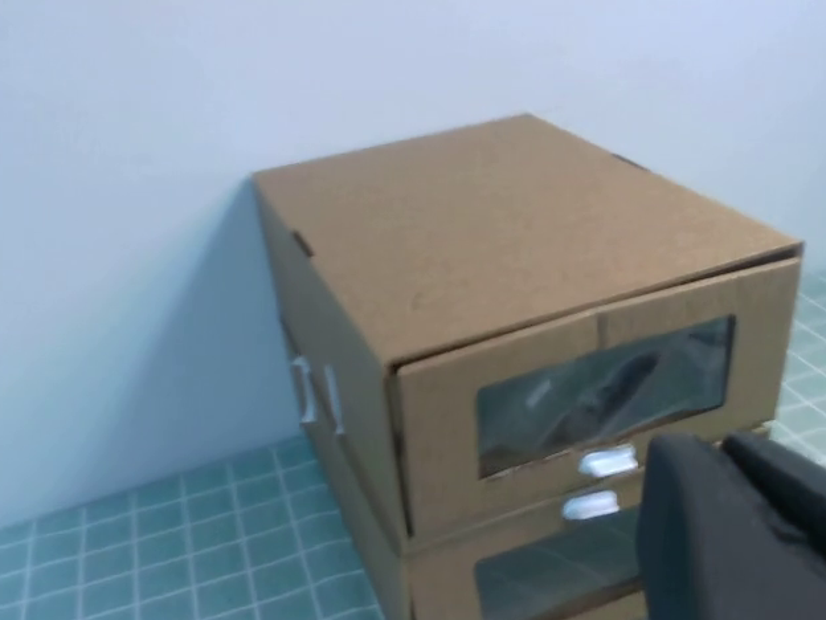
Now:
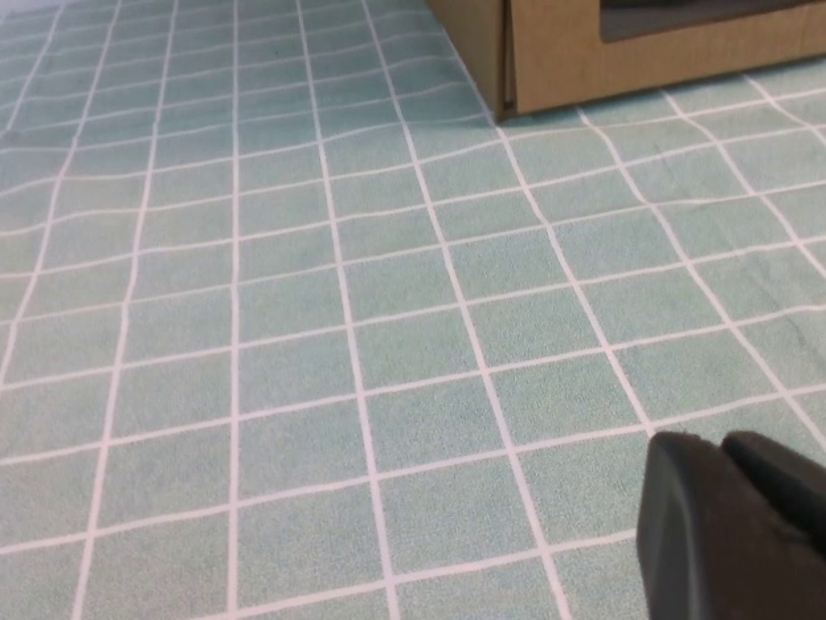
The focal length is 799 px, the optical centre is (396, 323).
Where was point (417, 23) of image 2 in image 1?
[341, 556]
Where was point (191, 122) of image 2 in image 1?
out of view
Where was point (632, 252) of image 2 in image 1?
out of view
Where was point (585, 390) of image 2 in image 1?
out of view
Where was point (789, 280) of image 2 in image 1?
out of view
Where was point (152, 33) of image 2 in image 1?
[119, 570]
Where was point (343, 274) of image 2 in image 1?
out of view
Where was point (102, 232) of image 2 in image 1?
out of view
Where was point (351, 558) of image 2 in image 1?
out of view
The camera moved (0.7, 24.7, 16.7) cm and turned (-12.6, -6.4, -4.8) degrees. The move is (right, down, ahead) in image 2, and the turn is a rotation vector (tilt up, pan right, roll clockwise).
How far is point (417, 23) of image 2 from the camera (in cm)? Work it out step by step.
Match in image 1: (341, 556)
Lens distortion: small
Without the rotation = (341, 556) rotated by (12.6, 6.4, 4.8) degrees = (420, 372)
Shift in y = 372 − 23 = 349 px
Pixels from centre = 372 − 323 = 49 px
Depth = (focal length × move down − pixels from centre × move ahead) ÷ shift = (799 × 24.7 − 49 × 16.7) ÷ 349 = (19735.3 − 818.3) ÷ 349 = 18917 ÷ 349 = 54.2 cm
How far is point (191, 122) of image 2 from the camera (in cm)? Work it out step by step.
Match in image 1: out of view, so can't triangulate
Depth ≈ 47.8 cm
